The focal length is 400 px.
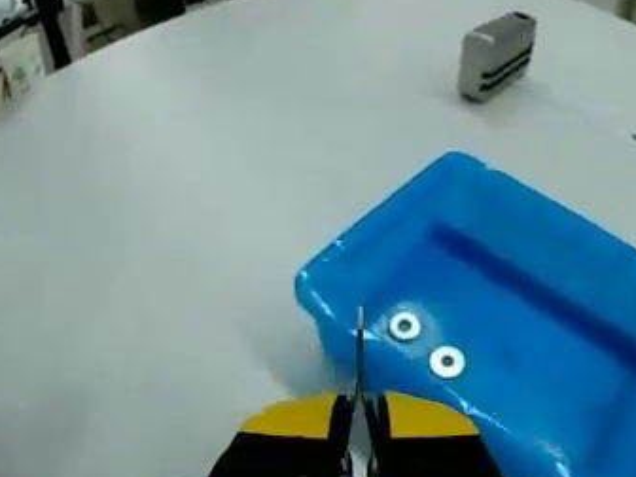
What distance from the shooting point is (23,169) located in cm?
32.0

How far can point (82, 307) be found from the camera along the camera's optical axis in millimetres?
214

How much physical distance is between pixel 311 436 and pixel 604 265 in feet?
0.553

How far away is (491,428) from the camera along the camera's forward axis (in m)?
0.118

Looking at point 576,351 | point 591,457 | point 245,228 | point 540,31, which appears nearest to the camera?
point 591,457

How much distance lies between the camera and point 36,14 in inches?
21.08

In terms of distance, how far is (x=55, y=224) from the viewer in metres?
0.265

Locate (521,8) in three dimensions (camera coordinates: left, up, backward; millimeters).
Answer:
(-357, 407, -558)

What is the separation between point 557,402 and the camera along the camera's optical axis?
0.156m

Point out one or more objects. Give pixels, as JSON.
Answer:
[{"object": "tweezers", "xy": [360, 356]}]

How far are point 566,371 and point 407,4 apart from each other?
58.7 centimetres

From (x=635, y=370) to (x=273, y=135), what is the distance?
303 mm

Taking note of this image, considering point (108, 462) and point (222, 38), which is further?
point (222, 38)

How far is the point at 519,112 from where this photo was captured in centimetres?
32.2

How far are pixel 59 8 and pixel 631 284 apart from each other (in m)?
0.928

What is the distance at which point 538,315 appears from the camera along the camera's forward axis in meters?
0.189

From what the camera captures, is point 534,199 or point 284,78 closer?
point 534,199

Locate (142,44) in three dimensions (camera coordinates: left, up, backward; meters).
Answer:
(0.270, 0.281, -0.508)
